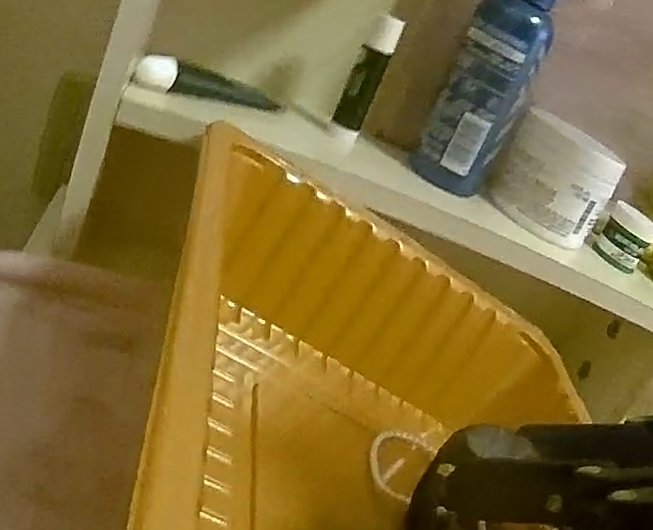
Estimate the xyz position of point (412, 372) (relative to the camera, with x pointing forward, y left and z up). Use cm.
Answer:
(35.9, -4.2, -5.1)

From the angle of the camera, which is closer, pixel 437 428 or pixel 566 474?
pixel 566 474

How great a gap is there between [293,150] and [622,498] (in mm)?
224

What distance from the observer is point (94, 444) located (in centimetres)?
26.1

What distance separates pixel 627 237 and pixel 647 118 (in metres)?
0.08

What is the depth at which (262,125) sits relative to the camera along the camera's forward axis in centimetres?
35.8

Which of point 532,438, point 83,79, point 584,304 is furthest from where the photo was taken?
point 584,304

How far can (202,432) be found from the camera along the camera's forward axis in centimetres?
15.2

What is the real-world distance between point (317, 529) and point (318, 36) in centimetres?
26.7

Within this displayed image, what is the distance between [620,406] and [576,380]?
0.05 m

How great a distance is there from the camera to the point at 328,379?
33.8cm

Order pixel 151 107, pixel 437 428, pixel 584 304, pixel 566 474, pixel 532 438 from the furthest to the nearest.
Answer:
pixel 584 304 → pixel 437 428 → pixel 151 107 → pixel 532 438 → pixel 566 474

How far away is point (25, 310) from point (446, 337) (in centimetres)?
19.6

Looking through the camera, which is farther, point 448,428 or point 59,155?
point 59,155

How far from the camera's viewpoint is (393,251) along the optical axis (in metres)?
0.34

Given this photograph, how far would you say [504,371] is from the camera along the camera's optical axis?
0.37 meters

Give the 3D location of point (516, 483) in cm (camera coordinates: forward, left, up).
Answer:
(22.3, -6.2, -6.6)

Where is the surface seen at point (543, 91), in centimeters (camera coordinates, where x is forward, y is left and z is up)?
(41.1, -12.8, 10.2)

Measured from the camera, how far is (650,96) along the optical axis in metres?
0.42

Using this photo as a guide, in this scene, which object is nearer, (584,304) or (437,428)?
(437,428)

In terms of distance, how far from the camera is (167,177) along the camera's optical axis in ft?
1.35

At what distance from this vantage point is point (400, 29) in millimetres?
362

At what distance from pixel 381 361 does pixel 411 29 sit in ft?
0.60
